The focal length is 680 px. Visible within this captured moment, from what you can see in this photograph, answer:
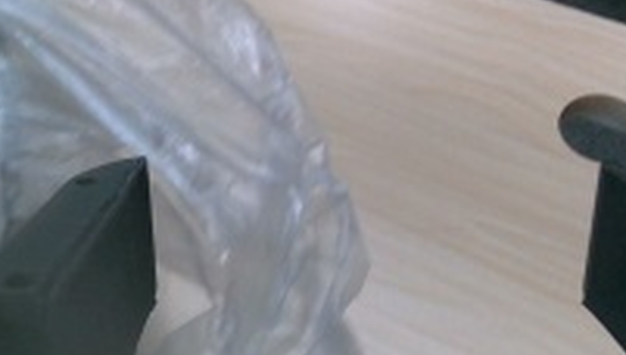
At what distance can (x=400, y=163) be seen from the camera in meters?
0.397

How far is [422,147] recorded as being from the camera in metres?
0.401

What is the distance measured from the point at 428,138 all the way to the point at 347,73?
0.236 ft

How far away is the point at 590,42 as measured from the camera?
431mm

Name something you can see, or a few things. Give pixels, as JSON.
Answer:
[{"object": "loose bag", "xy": [38, 66]}]

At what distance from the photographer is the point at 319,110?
0.423 m

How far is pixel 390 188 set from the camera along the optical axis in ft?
1.275

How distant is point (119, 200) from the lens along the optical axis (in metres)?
0.088

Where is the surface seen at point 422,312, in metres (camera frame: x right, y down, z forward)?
(0.056, 0.069, 0.348)

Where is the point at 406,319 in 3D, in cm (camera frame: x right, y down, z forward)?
(4.7, 7.2, 34.7)

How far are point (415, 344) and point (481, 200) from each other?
0.296 feet

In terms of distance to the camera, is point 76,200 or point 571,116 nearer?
point 76,200

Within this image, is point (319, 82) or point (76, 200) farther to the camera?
point (319, 82)

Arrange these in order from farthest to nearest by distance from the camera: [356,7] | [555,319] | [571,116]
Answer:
1. [356,7]
2. [571,116]
3. [555,319]

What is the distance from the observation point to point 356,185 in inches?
15.41

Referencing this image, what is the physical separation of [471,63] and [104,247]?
379 millimetres

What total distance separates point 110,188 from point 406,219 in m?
0.298

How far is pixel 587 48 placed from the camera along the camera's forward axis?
0.429m
